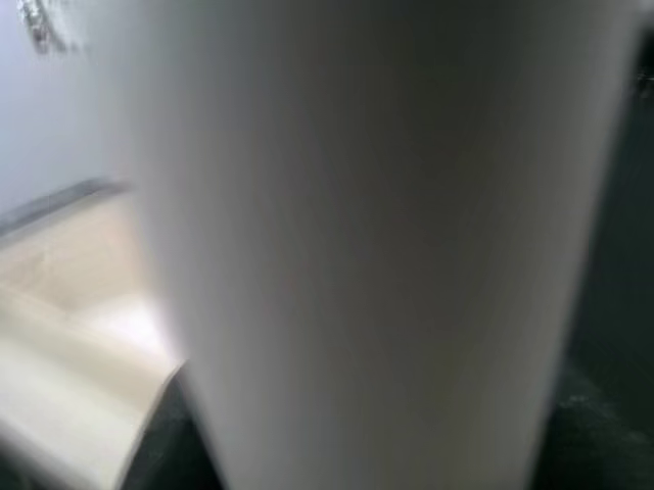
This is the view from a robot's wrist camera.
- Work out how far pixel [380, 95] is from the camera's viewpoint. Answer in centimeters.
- 4 centimeters
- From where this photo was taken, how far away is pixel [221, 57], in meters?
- 0.04 meters
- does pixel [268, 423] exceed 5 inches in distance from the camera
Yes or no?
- No
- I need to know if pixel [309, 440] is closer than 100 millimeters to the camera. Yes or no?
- Yes
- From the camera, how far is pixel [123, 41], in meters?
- 0.04 meters
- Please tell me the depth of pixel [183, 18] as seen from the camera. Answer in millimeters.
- 43 millimeters
